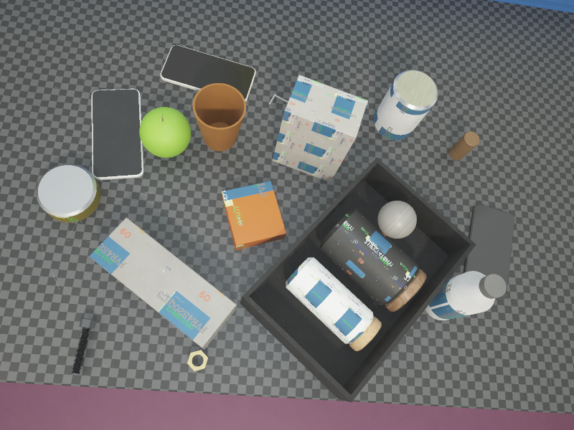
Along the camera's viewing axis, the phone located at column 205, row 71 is 81.2 centimeters out.
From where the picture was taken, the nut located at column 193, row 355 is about 65.9 centimeters away.
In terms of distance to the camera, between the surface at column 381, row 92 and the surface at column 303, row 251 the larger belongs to the surface at column 381, row 92.
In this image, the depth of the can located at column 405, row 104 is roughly 72.7 centimeters.
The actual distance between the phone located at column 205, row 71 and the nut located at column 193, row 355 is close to 47.6 centimeters.
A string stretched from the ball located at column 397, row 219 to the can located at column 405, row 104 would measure 19.1 centimeters.
